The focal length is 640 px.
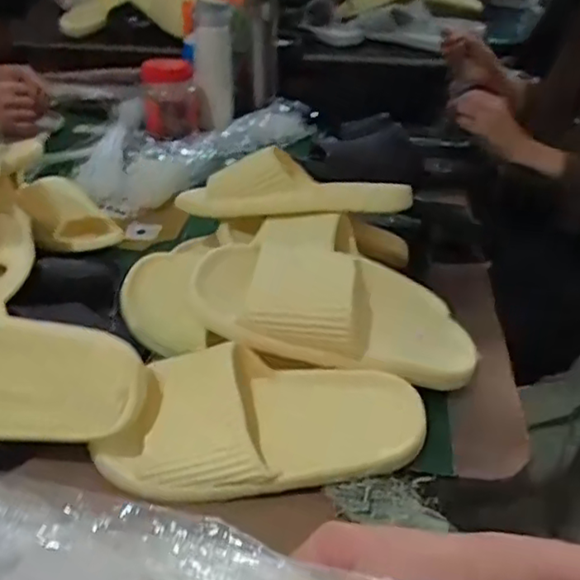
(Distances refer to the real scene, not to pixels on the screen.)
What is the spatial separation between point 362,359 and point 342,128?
0.655m

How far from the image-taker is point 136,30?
54.86 inches

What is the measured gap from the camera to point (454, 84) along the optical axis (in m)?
1.315

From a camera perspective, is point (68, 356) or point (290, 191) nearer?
point (68, 356)

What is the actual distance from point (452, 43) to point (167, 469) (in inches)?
37.80

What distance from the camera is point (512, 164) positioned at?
3.165 feet

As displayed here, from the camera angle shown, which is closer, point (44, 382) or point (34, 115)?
point (44, 382)

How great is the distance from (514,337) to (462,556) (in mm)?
914

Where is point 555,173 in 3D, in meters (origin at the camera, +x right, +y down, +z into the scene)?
(0.398, -0.175, 0.963)

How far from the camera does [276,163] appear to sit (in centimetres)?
64.1

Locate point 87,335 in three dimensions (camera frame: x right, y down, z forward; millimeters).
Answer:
(-154, 35, 486)

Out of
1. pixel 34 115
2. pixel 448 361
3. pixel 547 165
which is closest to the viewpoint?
pixel 448 361

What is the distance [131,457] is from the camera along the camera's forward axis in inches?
20.07

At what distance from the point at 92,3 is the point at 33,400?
1.163 metres

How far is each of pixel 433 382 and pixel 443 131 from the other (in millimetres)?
824

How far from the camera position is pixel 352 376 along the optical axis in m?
0.536

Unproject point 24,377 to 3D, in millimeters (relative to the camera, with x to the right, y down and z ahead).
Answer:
(-202, 67, 486)

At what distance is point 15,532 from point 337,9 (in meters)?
1.836

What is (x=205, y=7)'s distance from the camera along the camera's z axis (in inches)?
45.32

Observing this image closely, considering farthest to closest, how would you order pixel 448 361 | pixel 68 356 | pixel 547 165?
pixel 547 165 > pixel 448 361 > pixel 68 356

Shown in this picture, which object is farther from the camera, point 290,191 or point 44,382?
point 290,191

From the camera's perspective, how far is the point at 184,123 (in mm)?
1188

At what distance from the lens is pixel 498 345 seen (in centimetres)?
71.1
